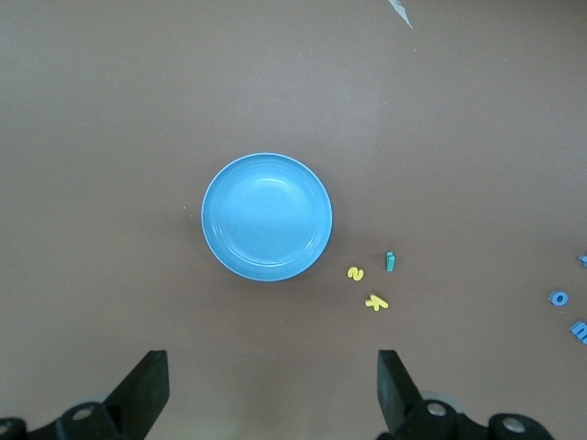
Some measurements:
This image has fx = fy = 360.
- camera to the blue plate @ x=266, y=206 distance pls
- ~0.556 meters.
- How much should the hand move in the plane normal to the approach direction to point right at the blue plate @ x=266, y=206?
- Left: 0.037 meters, up: 0.055 meters.
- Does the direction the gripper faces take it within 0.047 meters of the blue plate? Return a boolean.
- False
